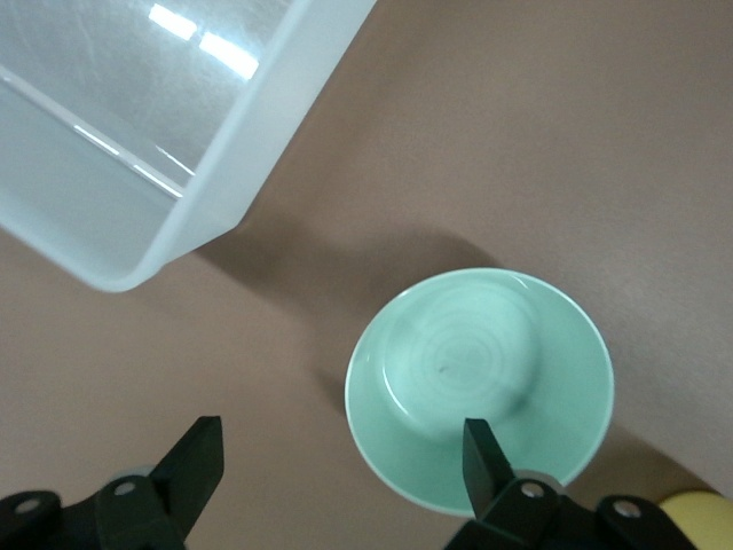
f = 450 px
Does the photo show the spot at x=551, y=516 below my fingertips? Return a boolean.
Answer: true
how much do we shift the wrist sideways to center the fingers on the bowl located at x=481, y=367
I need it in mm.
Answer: 71 right
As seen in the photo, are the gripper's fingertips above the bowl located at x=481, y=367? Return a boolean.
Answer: false
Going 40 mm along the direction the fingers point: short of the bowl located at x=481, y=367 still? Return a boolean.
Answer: true
